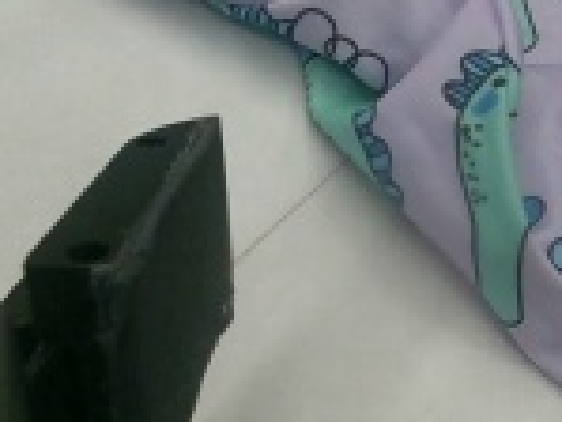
The distance from the camera to the spot at pixel (443, 92) is fifteen centimetres.
Straight-line distance, the spot at pixel (439, 224) to the spot at pixel (156, 235): eight centimetres.
Measured from the camera, the spot at pixel (265, 374) is fifteen centimetres away.
In camera coordinates, the spot at pixel (439, 224) has a depth of fifteen centimetres.
The spot at pixel (382, 227) sits seventeen centimetres from the camera.
distance from the spot at pixel (382, 227) to the spot at pixel (443, 92) is roughly three centimetres
